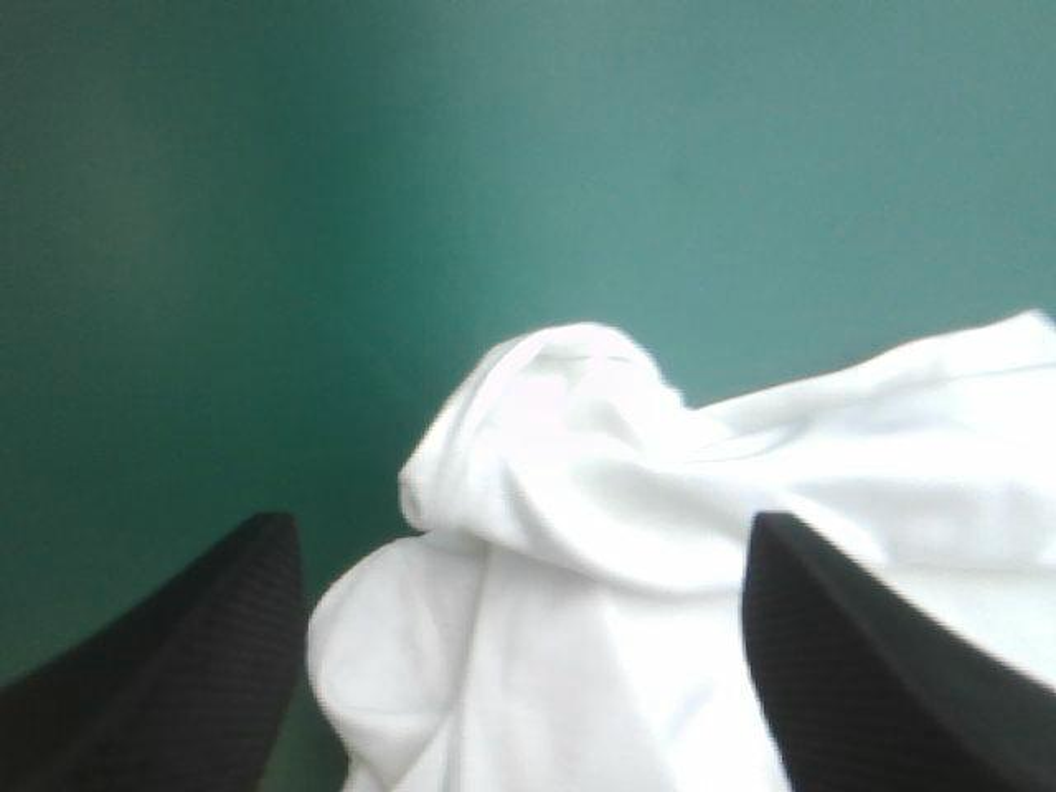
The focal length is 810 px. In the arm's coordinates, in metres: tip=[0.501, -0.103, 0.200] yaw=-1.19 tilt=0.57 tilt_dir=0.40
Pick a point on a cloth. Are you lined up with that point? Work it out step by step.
Cloth: at (545, 642)
Going straight down, the gripper lands at: (533, 549)
Gap right in the image ≈ 0.003 m
Gap up in the image ≈ -0.026 m
Image right, in the arm's axes = (cos(yaw), sin(yaw)) = (cos(-1.19), sin(-1.19)) = (0.372, -0.928)
Image up, in the arm's axes = (-sin(yaw), cos(yaw)) = (0.928, 0.372)
Move = gap right × image right + gap up × image up = 0.003 × (0.372, -0.928) + (-0.026) × (0.928, 0.372) = (-0.023, -0.012) m
New position = tip + move = (0.501, -0.103) + (-0.023, -0.012) = (0.478, -0.115) m
Length of the move = √((-0.023)² + (-0.012)²) = 0.026 m
Lined up (within 0.02 m)? 0.026 ≥ 0.02, so no
